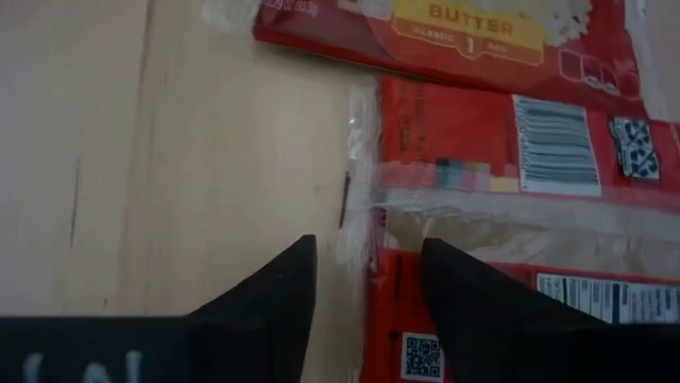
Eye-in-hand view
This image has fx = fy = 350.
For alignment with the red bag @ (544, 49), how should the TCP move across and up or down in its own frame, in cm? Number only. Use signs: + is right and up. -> +7.2, +6.4
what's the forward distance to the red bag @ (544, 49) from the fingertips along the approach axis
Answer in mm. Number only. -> 55
